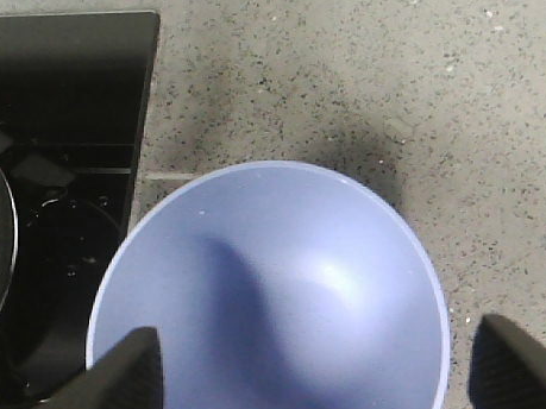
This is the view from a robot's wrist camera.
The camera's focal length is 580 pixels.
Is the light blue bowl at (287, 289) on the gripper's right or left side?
Left

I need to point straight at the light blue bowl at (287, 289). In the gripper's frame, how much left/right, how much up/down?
Left: 1.5 cm, down: 7.7 cm

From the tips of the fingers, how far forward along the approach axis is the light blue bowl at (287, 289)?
About 17.0 cm

